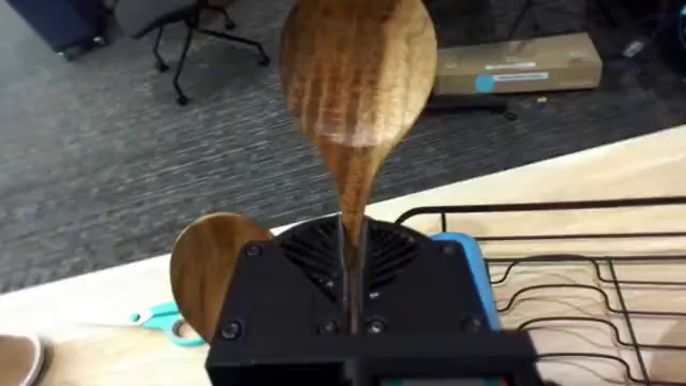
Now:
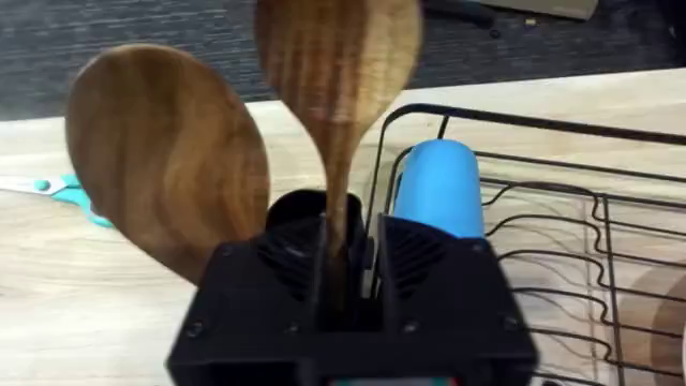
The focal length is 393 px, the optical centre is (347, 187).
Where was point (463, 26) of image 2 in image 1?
[479, 115]
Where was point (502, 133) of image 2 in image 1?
[505, 216]
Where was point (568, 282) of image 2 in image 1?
[595, 345]
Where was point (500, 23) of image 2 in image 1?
[513, 106]
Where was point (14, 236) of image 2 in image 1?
[114, 364]
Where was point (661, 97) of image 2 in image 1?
[645, 160]
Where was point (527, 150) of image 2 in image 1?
[531, 227]
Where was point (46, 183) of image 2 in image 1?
[137, 315]
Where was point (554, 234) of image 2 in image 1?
[572, 301]
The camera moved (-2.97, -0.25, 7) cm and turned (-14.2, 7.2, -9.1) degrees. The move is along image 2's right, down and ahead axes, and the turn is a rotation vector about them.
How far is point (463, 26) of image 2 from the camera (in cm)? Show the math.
In image 1: (479, 115)
Lens distortion: small
Corrected for the turn = (479, 115) rotated by (14.2, -7.2, 9.1) degrees = (451, 32)
Disparity in x = 451 - 463 = -12 px
Pixels from centre = 451 - 347 = 104 px
Depth = (focal length * move right - pixels from centre * move ahead) / disparity = (393 * (-2.97) - 104 * 7) / (-12) = (-1167.21 - 728) / (-12) = -1895.21 / (-12) = 157.9 cm
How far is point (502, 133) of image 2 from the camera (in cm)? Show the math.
In image 1: (505, 216)
Lens distortion: small
Corrected for the turn = (505, 216) rotated by (14.2, -7.2, 9.1) degrees = (452, 139)
Disparity in x = 452 - 502 = -50 px
Pixels from centre = 452 - 347 = 105 px
Depth = (focal length * move right - pixels from centre * move ahead) / disparity = (393 * (-2.97) - 105 * 7) / (-50) = (-1167.21 - 735) / (-50) = -1902.21 / (-50) = 38.0 cm
